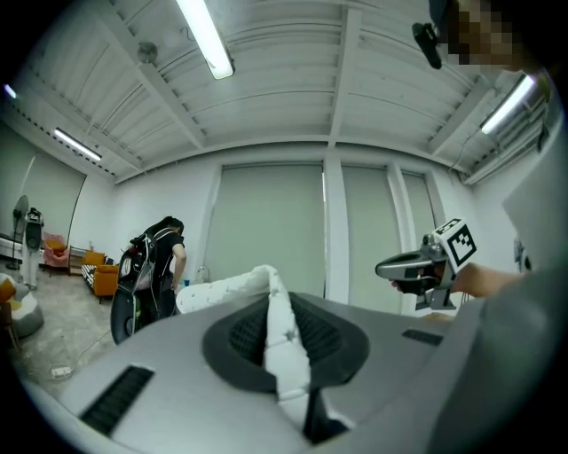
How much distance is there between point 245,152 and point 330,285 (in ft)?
7.057

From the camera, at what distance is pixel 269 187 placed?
1852 millimetres

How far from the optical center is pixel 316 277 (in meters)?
1.495

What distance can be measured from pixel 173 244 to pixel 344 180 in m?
2.104

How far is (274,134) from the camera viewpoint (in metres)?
1.617

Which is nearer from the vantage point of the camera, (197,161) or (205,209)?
(205,209)

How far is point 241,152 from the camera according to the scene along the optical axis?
1.858 metres

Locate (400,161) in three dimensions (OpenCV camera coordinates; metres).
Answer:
(1.804, -1.003, 1.557)

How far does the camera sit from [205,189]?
1776 millimetres

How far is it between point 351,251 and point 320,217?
575 mm

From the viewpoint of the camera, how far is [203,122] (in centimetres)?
147.3

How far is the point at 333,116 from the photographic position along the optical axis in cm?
126.8

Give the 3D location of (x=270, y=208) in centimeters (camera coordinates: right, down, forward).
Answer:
(-18.1, -23.8, 176.7)

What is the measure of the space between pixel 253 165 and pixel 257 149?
261 millimetres

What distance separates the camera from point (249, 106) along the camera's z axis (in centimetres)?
131.0

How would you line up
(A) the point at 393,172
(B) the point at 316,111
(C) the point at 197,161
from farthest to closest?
(C) the point at 197,161
(A) the point at 393,172
(B) the point at 316,111

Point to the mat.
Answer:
(222, 288)

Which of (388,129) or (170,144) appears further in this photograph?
(170,144)
